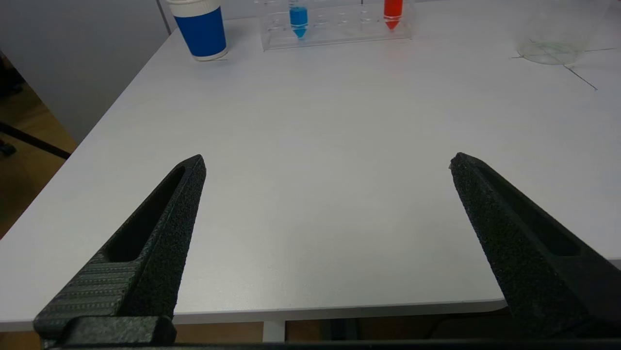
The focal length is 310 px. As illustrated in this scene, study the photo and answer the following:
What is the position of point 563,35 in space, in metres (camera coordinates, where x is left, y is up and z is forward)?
(-0.372, 0.199, 0.451)

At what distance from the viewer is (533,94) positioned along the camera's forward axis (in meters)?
0.36

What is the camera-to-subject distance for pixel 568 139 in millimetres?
303

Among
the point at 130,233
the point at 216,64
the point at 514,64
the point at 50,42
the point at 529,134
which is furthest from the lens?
the point at 50,42

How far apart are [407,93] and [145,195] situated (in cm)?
31.7

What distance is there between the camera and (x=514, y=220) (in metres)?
0.08

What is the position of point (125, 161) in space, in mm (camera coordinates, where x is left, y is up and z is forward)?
(198, 13, 340)

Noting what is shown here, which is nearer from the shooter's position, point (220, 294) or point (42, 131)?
point (220, 294)

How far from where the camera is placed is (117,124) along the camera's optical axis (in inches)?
15.52

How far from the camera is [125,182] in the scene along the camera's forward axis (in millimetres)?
316

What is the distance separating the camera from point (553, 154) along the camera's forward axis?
0.952 feet

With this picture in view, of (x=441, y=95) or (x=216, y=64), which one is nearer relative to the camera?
(x=441, y=95)

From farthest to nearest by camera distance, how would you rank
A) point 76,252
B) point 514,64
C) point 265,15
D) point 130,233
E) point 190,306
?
1. point 265,15
2. point 514,64
3. point 76,252
4. point 190,306
5. point 130,233

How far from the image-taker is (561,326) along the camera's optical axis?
0.07 meters

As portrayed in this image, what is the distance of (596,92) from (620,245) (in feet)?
0.73

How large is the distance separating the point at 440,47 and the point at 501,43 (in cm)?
8.7

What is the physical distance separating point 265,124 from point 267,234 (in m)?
0.15

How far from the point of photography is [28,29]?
0.73 meters

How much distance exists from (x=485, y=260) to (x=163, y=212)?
8.70 inches

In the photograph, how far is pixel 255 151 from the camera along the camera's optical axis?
332 mm

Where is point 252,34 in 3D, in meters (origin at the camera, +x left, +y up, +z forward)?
(0.102, 0.254, 0.573)

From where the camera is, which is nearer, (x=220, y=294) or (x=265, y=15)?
(x=220, y=294)

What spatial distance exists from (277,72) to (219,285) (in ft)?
1.06
